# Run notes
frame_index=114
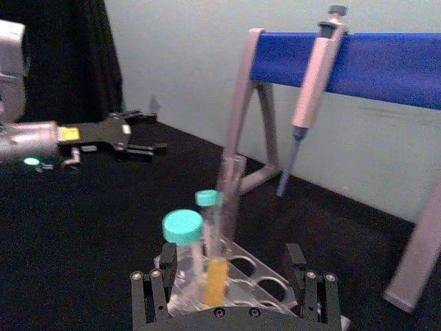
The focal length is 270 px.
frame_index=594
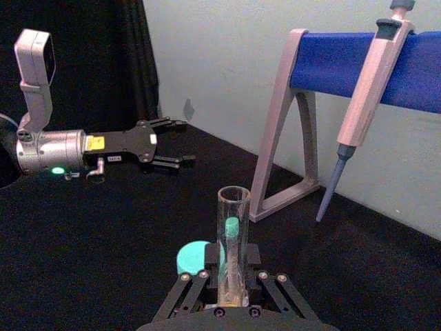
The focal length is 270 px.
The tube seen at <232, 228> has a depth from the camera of 0.134 m.
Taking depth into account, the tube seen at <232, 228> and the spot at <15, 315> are 0.312 m apart.
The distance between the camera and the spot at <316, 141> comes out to 0.454 m.
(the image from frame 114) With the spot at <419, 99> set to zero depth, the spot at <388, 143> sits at 0.150 m.
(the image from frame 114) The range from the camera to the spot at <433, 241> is 0.263 m.
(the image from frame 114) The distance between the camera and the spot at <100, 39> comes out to 0.893 m.
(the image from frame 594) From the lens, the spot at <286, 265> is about 0.350 m away.
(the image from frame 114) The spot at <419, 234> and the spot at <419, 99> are 0.134 m apart.
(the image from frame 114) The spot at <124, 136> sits 0.401 m from the camera.
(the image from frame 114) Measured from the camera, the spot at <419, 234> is 0.270 m away.
